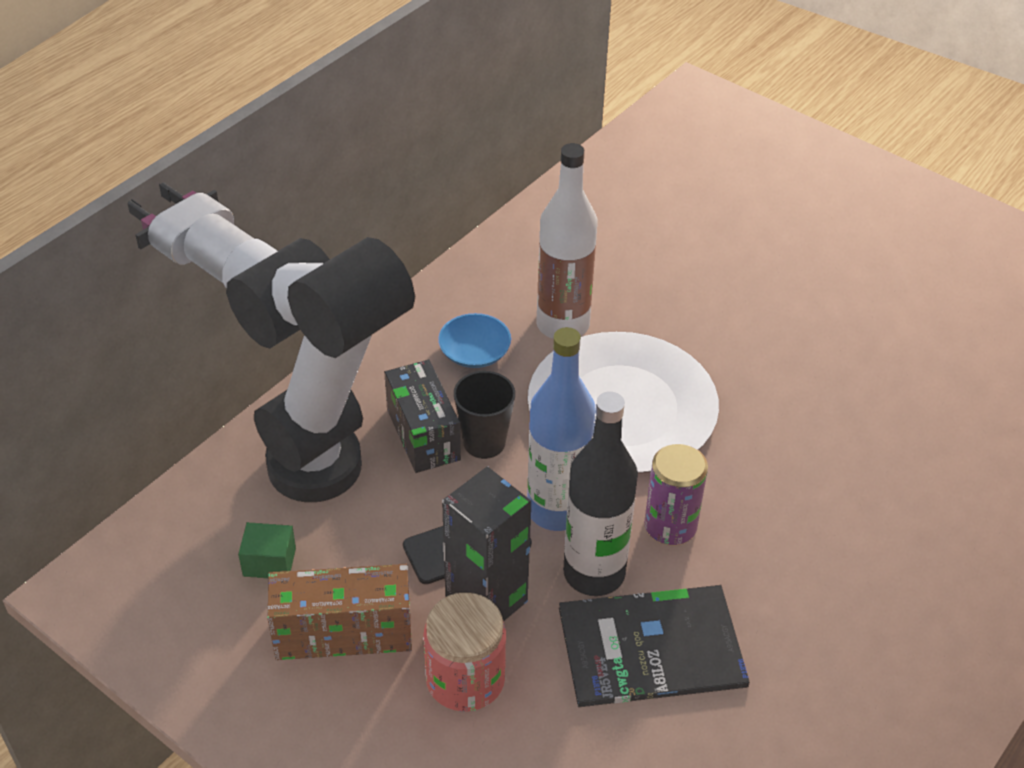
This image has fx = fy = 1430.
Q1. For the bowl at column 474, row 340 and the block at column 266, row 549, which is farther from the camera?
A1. the bowl

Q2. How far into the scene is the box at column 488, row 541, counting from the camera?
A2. 1.53 m

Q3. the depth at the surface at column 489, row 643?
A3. 1.52 m

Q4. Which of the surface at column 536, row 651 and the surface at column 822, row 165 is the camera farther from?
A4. the surface at column 822, row 165

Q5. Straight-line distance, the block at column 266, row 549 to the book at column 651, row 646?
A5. 0.46 m

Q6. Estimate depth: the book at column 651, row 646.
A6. 1.64 m

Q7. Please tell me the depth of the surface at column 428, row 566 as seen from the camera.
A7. 1.72 m

